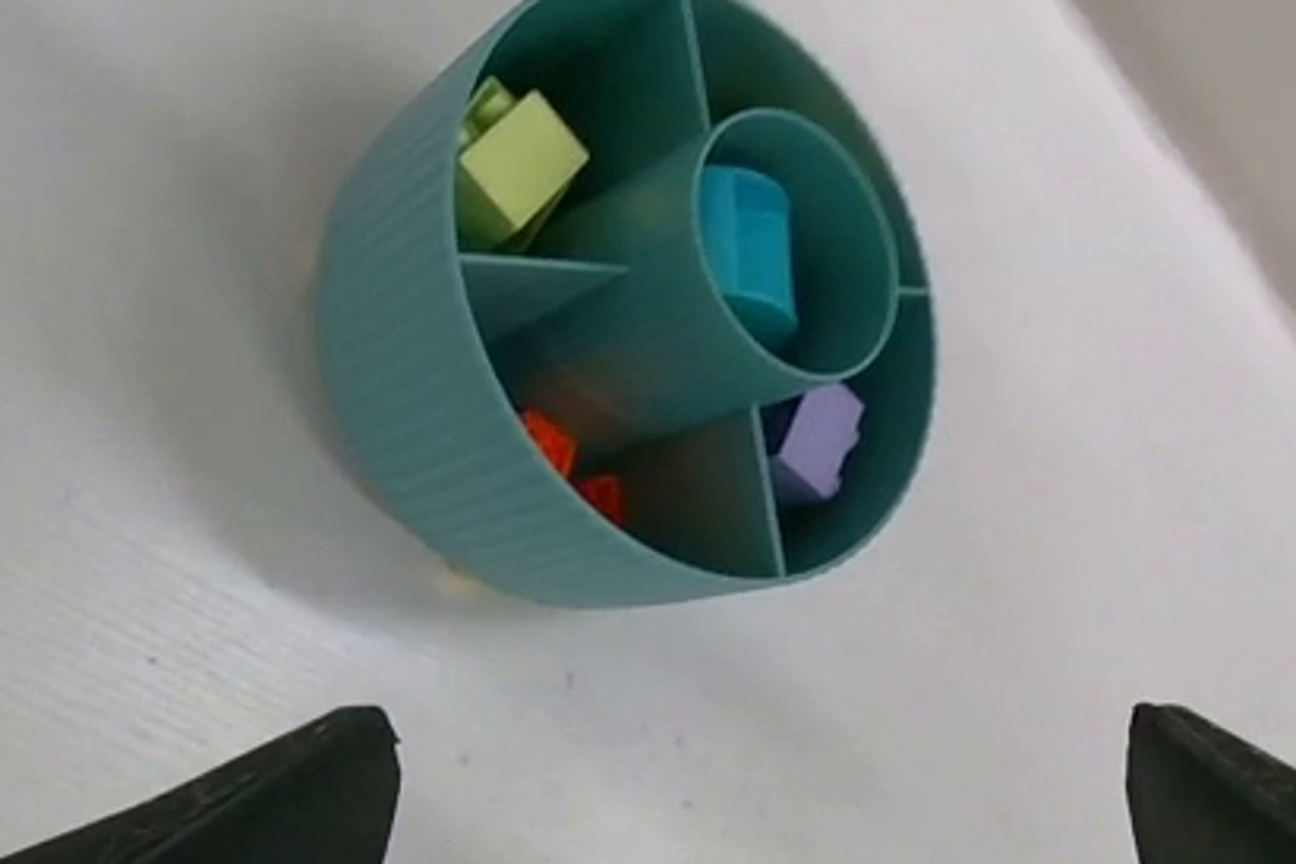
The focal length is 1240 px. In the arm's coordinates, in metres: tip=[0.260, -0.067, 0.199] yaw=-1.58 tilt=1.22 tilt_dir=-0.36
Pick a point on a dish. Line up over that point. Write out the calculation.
Dish: at (398, 297)
Going straight down, the gripper lands at: (212, 781)
Error right in the picture ≈ 0.008 m
Error up in the picture ≈ 0.101 m
Picture right, in the arm's axes = (cos(yaw), sin(yaw)) = (cos(-1.58), sin(-1.58)) = (-0.009, -1.000)
Picture up, in the arm's axes = (-sin(yaw), cos(yaw)) = (1.000, -0.009)
Move = error right × picture right + error up × picture up = 0.008 × (-0.009, -1.000) + 0.101 × (1.000, -0.009) = (0.101, -0.009) m
Goal = tip + move = (0.260, -0.067) + (0.101, -0.009) = (0.361, -0.076) m
Distance to move = √(0.101² + (-0.009)²) = 0.101 m
Lined up before the move (within 0.02 m)? 0.101 ≥ 0.02, so no
